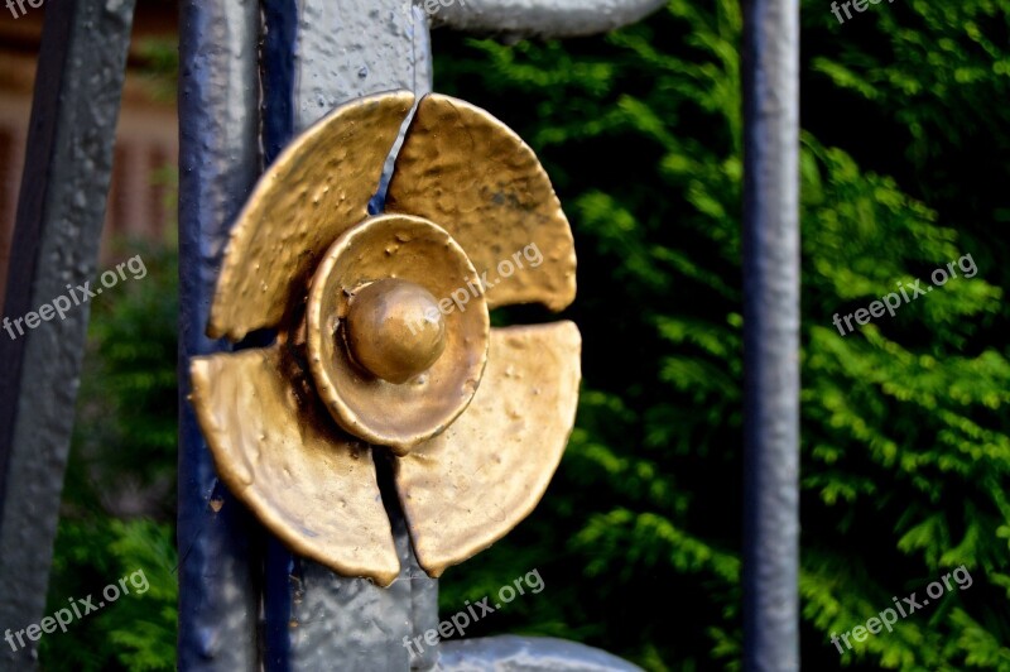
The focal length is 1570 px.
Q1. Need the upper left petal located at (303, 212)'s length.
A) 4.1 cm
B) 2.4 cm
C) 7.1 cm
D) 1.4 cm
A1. C

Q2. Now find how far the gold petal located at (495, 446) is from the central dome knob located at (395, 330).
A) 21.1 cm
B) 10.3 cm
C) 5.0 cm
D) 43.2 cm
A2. C

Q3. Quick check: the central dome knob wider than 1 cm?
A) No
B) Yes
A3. B

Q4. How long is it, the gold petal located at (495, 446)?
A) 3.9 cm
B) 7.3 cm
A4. B

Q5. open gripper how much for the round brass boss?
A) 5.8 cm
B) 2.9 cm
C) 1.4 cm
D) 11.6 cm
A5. A

